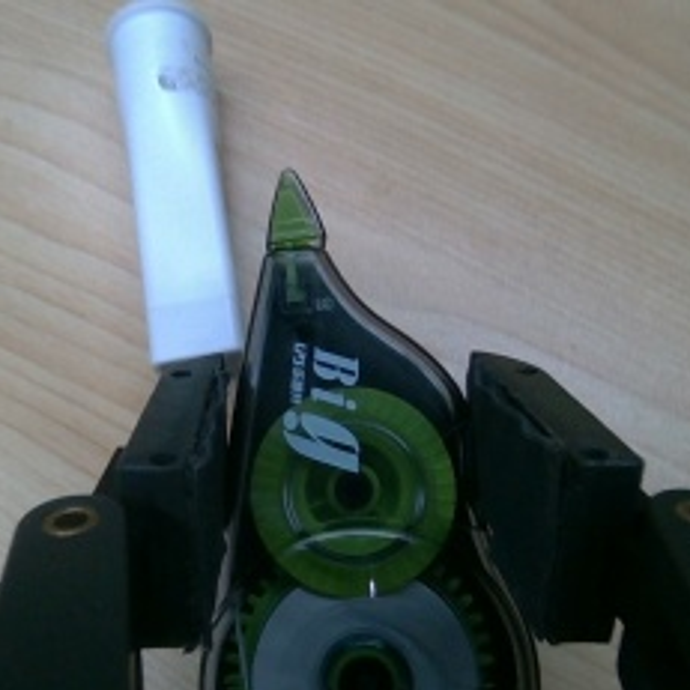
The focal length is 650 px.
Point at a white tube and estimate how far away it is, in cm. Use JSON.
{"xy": [159, 31], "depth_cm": 15.0}
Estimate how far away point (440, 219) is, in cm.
16.1
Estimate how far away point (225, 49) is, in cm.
18.1
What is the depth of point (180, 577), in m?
0.071
